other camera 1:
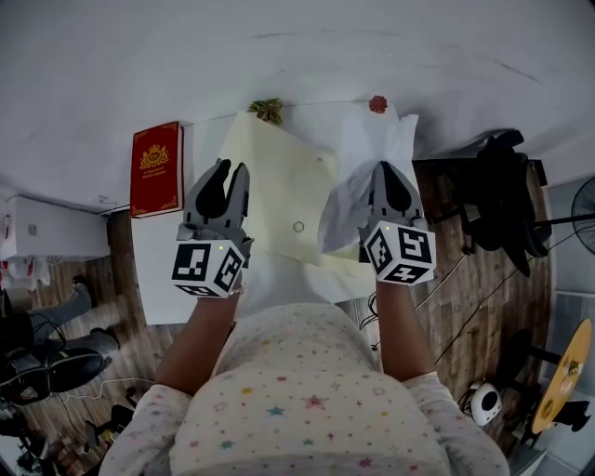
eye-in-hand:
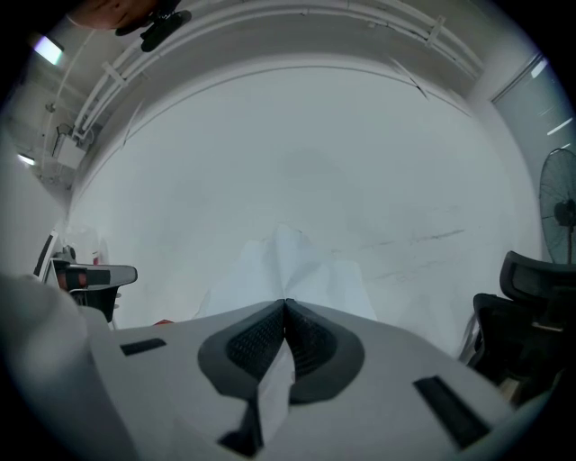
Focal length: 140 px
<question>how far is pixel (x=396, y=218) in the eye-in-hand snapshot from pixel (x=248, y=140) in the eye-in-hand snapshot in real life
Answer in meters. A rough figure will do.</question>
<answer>about 0.62 metres</answer>
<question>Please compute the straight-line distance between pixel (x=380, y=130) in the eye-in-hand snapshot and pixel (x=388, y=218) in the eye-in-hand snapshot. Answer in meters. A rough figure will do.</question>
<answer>about 0.40 metres</answer>
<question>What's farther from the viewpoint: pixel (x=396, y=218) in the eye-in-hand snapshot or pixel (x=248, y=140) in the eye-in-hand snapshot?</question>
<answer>pixel (x=248, y=140) in the eye-in-hand snapshot</answer>
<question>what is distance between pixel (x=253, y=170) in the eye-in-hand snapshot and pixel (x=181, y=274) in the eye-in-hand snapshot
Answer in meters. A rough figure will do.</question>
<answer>about 0.47 metres</answer>
